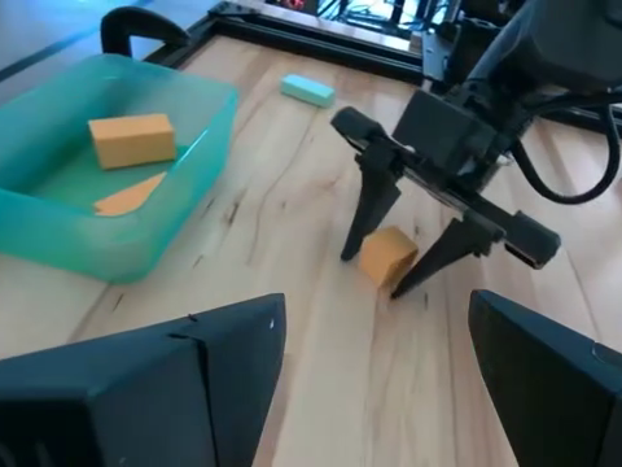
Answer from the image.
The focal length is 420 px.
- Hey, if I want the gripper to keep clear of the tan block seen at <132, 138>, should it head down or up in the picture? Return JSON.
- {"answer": "down"}
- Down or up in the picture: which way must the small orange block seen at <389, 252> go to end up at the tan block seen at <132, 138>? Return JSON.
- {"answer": "up"}
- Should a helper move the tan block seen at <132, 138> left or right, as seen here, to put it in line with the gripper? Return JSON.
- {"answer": "right"}
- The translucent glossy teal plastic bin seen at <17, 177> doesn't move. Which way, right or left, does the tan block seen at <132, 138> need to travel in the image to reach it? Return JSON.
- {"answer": "left"}
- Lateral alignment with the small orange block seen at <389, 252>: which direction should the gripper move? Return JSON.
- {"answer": "right"}
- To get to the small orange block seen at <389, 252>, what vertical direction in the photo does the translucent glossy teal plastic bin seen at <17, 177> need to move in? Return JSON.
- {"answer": "down"}
